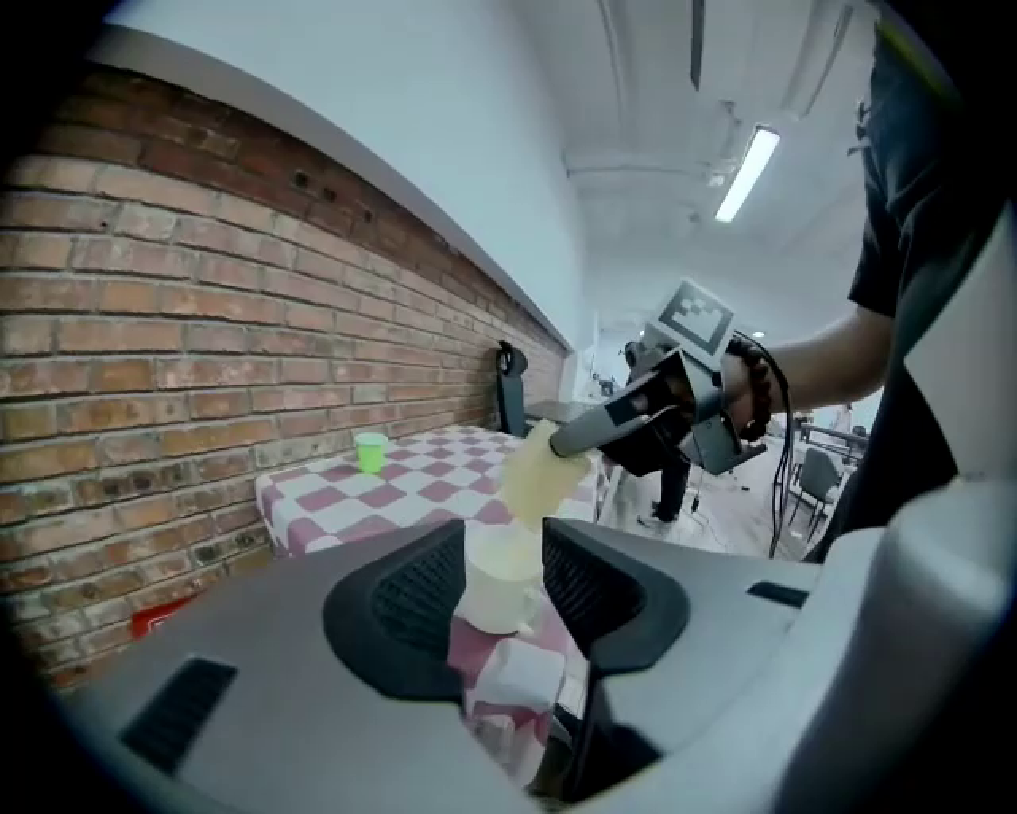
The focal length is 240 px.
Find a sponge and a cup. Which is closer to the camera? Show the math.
Sponge: pixel (537, 479), depth: about 21.4 cm
Cup: pixel (372, 445), depth: about 48.9 cm
Depths: 21.4 < 48.9
Answer: sponge
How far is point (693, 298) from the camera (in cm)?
16.3
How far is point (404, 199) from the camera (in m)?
0.491
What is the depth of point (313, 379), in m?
0.465
